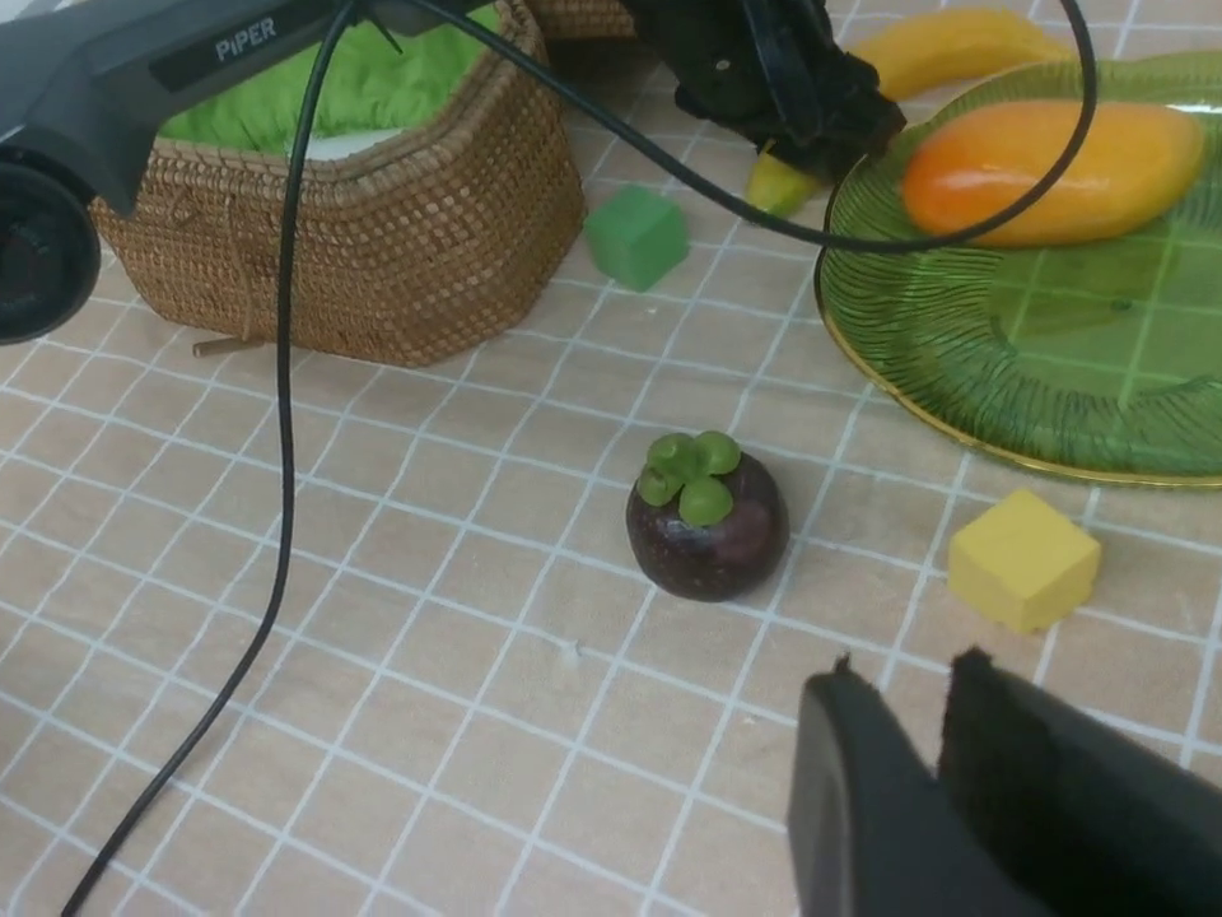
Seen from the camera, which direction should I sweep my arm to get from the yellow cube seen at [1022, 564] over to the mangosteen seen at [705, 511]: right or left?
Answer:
left
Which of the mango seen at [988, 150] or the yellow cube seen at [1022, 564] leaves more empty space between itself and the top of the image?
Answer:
the yellow cube
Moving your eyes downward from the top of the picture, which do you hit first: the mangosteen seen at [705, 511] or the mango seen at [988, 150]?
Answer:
the mango
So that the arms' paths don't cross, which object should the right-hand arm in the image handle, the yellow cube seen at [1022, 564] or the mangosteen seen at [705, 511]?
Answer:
the yellow cube
